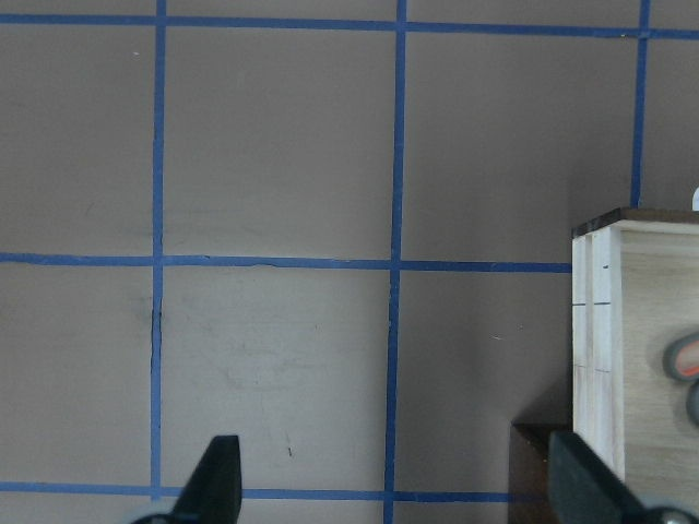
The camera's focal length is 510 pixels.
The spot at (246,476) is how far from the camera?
About 21 inches

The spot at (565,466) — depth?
About 5 inches

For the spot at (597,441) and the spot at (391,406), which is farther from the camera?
The spot at (391,406)

